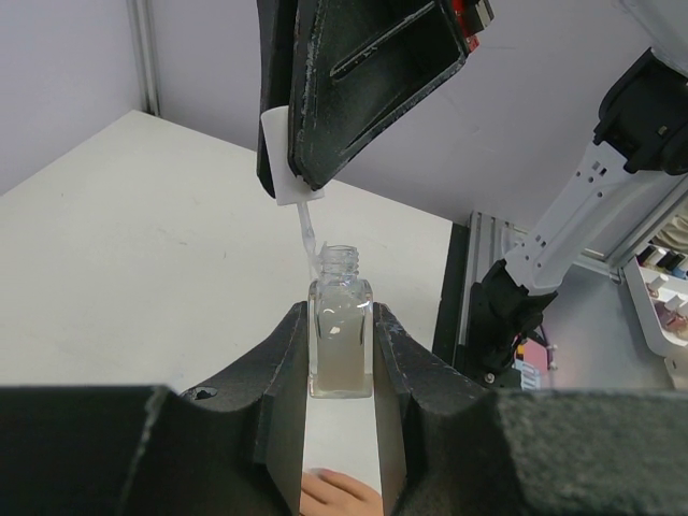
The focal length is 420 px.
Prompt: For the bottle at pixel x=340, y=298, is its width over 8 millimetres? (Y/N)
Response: Y

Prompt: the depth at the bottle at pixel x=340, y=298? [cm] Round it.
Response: approx. 13 centimetres

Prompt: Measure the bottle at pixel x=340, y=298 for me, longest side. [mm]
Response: approx. 49 millimetres

